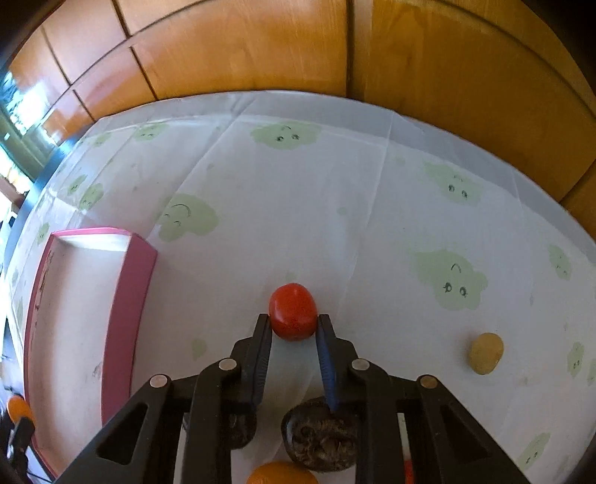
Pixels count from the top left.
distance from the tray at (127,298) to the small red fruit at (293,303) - 11.3 cm
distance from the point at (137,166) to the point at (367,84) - 29.4 cm
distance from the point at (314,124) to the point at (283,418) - 24.1 cm
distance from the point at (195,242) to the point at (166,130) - 19.8 cm
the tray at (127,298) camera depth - 12.4 cm
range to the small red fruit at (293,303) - 11.6 cm
